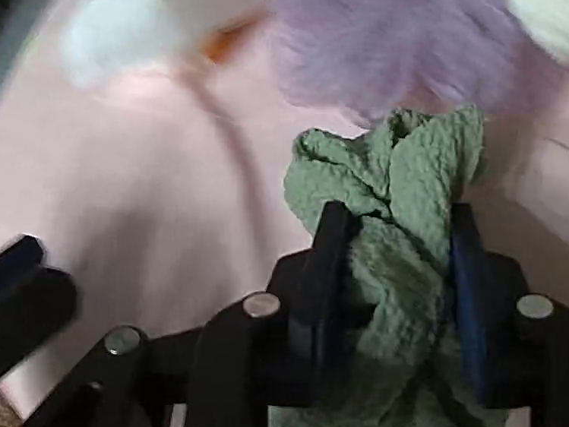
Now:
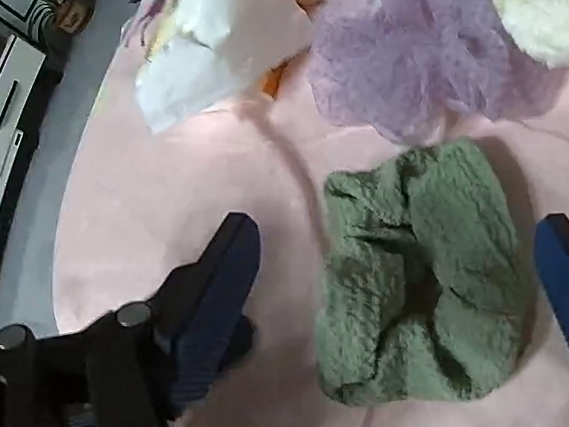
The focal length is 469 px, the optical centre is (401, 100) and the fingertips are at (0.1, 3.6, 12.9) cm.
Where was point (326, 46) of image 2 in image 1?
[291, 9]
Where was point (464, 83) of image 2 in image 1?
[458, 65]
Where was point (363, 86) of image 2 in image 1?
[330, 57]
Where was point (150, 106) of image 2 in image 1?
[75, 55]
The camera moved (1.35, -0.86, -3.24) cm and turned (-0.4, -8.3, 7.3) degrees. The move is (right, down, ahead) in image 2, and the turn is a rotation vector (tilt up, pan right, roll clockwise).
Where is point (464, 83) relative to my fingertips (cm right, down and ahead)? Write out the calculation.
Match in image 1: (458, 65)
Lens distortion: small
Without the rotation = (458, 65) rotated by (0.4, 8.3, -7.3) degrees = (523, 49)
Parallax in x = 523 - 464 = 59 px
Pixels from centre = 523 - 401 = 122 px
Depth = (focal length × move right - pixels from centre × move ahead) / parallax = (469 × 1.35 - 122 × (-3.24)) / 59 = (633.15 - (-395.28)) / 59 = 1028.43 / 59 = 17.4 cm
Right of the camera = (x - centre x) × depth / focal length = (464 - 401) × 17.4 / 469 = 2.3 cm
Down from the camera = (y - centre y) × depth / focal length = (83 - 100) × 17.4 / 469 = -0.6 cm
Offset = (right, down, depth) - fingertips = (2.3, -0.6, 17.4) - (0.1, 3.6, 12.9) = (2.2, -4.2, 4.5) cm
Between the fingers? no
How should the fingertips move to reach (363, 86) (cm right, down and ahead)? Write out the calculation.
Match in image 1: (330, 57)
Lens distortion: small
Without the rotation = (330, 57) rotated by (0.4, 8.3, -7.3) degrees = (393, 59)
Parallax in x = 393 - 363 = 30 px
Pixels from centre = 393 - 401 = -8 px
Depth = (focal length × move right - pixels from centre × move ahead) / parallax = (469 × 1.35 - (-8) × (-3.24)) / 30 = (633.15 - 25.92) / 30 = 607.23 / 30 = 20.2 cm
Right of the camera = (x - centre x) × depth / focal length = (363 - 401) × 20.2 / 469 = -1.6 cm
Down from the camera = (y - centre y) × depth / focal length = (86 - 100) × 20.2 / 469 = -0.6 cm
Offset = (right, down, depth) - fingertips = (-1.6, -0.6, 20.2) - (0.1, 3.6, 12.9) = (-1.7, -4.2, 7.3) cm
Between the fingers? no
